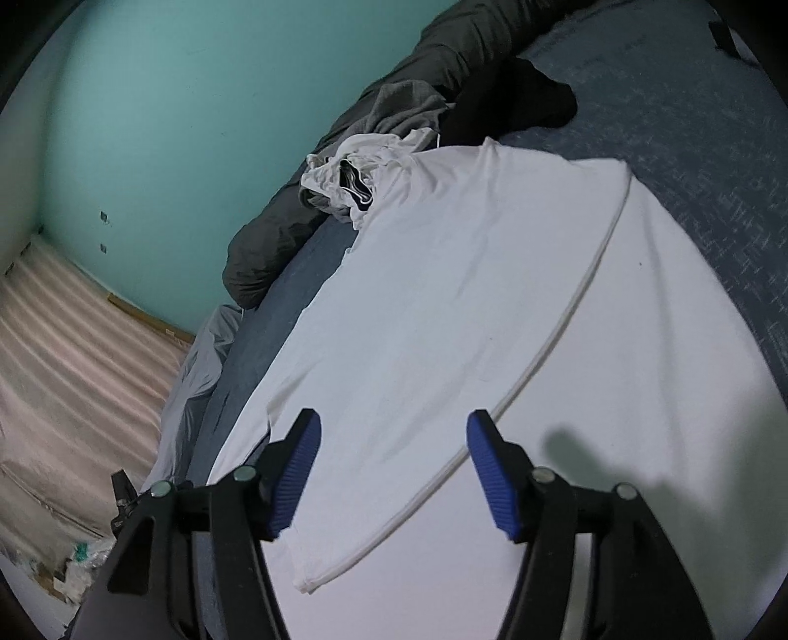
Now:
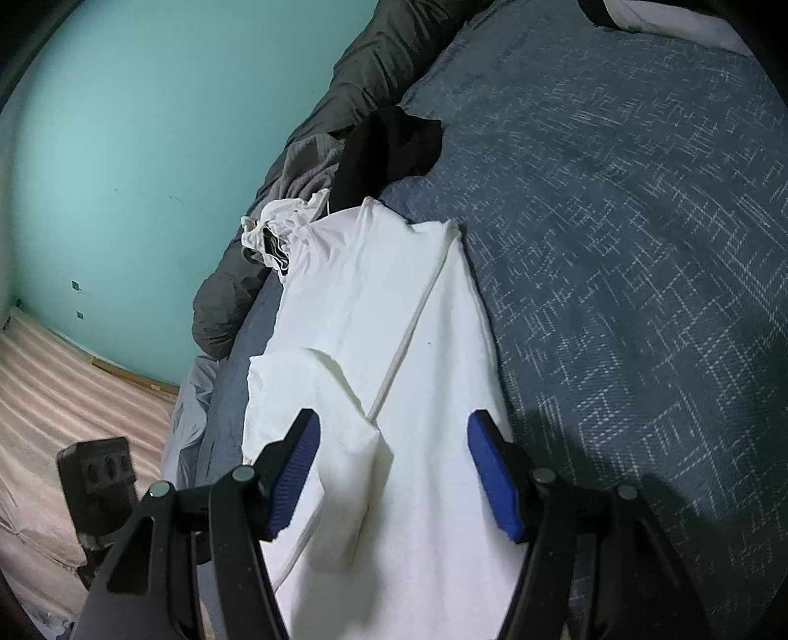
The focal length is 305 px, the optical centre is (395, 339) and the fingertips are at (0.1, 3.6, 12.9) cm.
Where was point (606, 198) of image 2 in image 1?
[771, 177]
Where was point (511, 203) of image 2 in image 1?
[684, 161]
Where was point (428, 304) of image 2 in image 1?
[615, 237]
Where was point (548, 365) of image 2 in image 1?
[766, 294]
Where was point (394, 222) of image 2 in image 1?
[540, 157]
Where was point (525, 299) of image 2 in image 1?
[727, 239]
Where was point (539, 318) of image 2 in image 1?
[747, 255]
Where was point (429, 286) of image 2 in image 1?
[614, 219]
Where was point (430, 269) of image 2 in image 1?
[613, 201]
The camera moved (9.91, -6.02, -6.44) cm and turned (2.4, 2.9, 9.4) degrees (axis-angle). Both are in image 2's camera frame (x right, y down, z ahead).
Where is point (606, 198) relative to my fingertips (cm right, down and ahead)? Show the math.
Same point in image 1: (771, 177)
Lens distortion: too large to triangulate
Depth by eye ≈ 12.1 cm
Right of the camera ≈ 11.4 cm
Down from the camera ≈ -7.6 cm
Offset = (right, down, depth) − fingertips = (11.4, -7.6, 12.1) − (0.1, 3.6, 12.9) = (11.3, -11.2, -0.8) cm
Between the fingers? no
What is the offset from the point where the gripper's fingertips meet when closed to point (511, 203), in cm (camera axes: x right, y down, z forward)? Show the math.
Same point in image 1: (684, 161)
Lens distortion: too large to triangulate
Depth by eye ≈ 19.0 cm
Right of the camera ≈ 8.3 cm
Down from the camera ≈ -9.7 cm
Offset = (right, down, depth) − fingertips = (8.3, -9.7, 19.0) − (0.1, 3.6, 12.9) = (8.2, -13.3, 6.1) cm
Between the fingers? no
